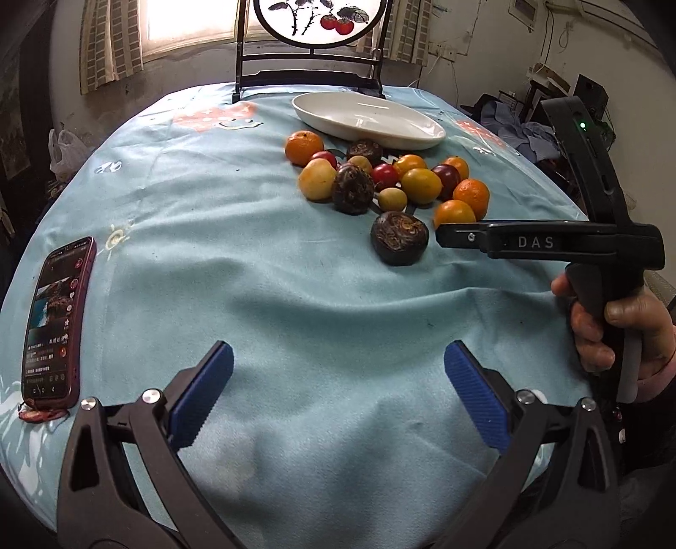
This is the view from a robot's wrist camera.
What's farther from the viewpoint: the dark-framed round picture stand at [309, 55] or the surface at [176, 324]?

The dark-framed round picture stand at [309, 55]

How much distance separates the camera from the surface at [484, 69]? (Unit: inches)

Roughly 40.1 inches

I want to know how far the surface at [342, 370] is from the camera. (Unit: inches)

Roughly 5.3 inches

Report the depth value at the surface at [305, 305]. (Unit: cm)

Roughly 14.5 centimeters

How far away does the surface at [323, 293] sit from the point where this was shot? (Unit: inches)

Roughly 6.3 inches

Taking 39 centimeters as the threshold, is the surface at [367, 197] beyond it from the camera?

No

